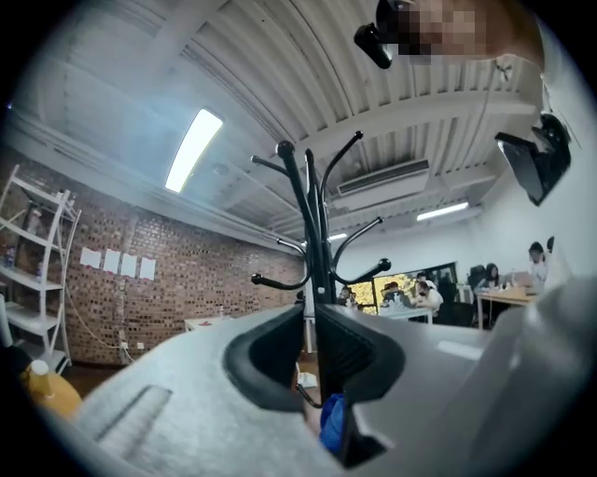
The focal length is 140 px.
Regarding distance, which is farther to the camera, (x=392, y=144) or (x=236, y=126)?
(x=392, y=144)

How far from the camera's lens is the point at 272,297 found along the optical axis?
10.206 feet

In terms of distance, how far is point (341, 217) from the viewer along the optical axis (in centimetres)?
265.8

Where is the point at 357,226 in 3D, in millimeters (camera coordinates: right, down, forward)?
(1579, -289, 3811)

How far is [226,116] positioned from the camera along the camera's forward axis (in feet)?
3.36

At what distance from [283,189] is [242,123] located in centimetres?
117.3

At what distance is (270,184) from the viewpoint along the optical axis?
2064 millimetres

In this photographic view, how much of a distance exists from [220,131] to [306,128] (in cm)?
91.0

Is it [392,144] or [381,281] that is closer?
[392,144]

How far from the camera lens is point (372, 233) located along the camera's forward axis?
340.2cm

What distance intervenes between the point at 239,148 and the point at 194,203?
1006 mm

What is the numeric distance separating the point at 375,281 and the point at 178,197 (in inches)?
176.33

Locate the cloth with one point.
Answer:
(332,425)

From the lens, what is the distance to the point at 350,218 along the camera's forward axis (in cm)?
339.2

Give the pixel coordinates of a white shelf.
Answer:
(42, 282)

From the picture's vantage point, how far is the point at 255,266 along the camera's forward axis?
9.521ft

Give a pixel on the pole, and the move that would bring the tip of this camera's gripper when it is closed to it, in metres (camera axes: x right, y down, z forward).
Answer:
(321, 252), offset (0.028, -0.026, 0.142)

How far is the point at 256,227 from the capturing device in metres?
2.63

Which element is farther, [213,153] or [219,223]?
[219,223]

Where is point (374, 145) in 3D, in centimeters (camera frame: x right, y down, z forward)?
(89.3, -112.4, 144.0)
